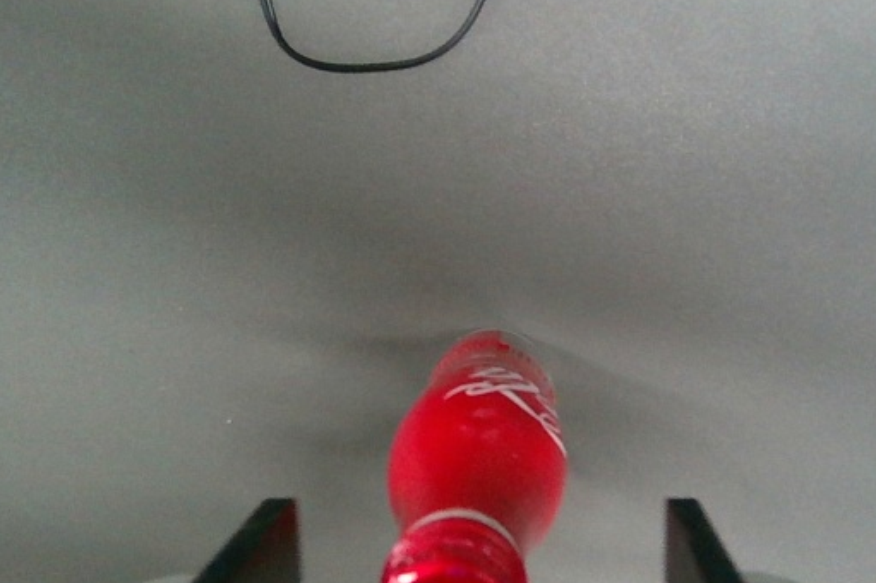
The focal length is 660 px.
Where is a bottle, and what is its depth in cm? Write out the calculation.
Location: (479, 467)
Opposite edges: (389, 492), (543, 536)
Size in pixels = sqrt((543 - 389)^2 + (536 - 492)^2) = 160 px
Actual size: about 4.1 cm
Distance from the camera = focal length * actual size / size in pixels = 660 * 4.1 / 160 = 16.9 cm
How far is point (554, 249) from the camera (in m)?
0.291
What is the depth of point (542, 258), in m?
0.291
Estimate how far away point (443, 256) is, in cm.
29.1
